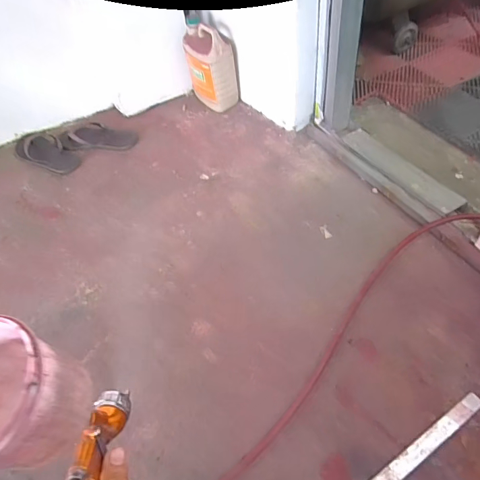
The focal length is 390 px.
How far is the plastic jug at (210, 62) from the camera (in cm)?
126.8
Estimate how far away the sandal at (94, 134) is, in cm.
126.9
